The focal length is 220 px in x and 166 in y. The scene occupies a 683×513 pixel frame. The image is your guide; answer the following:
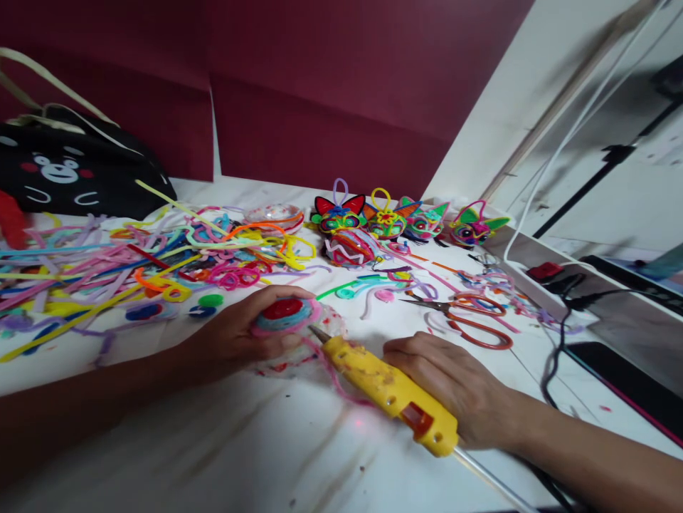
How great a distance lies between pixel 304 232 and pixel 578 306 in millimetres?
507

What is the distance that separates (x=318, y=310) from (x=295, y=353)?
0.157ft

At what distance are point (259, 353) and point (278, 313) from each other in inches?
1.78

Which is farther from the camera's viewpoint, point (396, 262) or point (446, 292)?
point (396, 262)

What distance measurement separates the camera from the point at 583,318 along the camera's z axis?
344mm

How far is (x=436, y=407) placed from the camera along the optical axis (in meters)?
0.14

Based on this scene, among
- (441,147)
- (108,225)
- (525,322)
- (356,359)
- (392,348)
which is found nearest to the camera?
(356,359)

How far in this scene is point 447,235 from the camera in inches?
24.22

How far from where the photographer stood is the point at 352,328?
0.28 metres

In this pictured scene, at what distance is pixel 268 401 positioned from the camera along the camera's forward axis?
0.19 m

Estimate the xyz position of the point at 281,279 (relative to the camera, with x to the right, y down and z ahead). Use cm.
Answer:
(-9.3, 4.8, 34.1)

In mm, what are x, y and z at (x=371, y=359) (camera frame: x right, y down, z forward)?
(22, 100, 161)

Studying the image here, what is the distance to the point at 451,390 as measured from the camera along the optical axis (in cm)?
14.8

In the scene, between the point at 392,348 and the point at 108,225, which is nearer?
the point at 392,348

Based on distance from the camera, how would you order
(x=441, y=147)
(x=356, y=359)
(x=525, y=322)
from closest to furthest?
1. (x=356, y=359)
2. (x=525, y=322)
3. (x=441, y=147)

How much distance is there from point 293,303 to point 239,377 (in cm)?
10.0

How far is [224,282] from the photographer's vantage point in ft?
0.99

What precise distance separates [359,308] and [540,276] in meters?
0.35

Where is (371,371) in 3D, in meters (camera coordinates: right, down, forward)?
(0.020, 0.105, 0.150)

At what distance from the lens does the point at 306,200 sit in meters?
0.53

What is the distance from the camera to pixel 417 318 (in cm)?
31.8

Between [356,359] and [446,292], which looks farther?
[446,292]

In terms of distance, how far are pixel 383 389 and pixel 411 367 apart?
30 mm
